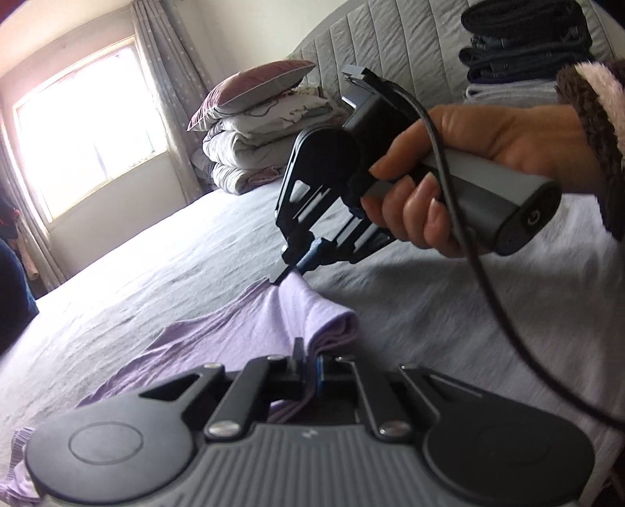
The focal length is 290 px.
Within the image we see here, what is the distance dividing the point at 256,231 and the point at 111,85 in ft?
9.216

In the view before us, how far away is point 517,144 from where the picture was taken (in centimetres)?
11.8

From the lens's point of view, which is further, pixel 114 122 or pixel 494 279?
pixel 114 122

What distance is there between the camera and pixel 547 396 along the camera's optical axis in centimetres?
10.2

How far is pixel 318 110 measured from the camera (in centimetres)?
100.0

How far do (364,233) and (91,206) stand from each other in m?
2.702

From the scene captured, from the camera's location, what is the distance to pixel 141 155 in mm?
2254

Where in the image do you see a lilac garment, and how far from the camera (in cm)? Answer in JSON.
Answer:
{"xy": [242, 324], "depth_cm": 23.8}

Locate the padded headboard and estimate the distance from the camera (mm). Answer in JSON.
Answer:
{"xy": [371, 43], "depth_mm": 858}

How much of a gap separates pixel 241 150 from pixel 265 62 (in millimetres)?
1245

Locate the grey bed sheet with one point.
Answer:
(156, 265)

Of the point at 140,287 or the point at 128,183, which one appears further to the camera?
the point at 128,183

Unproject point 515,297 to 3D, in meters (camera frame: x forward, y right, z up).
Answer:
(0.165, 0.142, -0.016)

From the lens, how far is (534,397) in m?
0.106

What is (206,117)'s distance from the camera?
1.052 meters

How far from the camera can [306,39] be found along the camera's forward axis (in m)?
1.169

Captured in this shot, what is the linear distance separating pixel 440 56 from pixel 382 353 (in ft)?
3.142

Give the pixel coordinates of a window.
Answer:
[86,125]

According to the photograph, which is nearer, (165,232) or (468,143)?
(468,143)

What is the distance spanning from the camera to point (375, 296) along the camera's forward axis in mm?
231

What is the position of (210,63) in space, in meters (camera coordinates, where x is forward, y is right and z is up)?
(2.110, -0.940, 1.995)
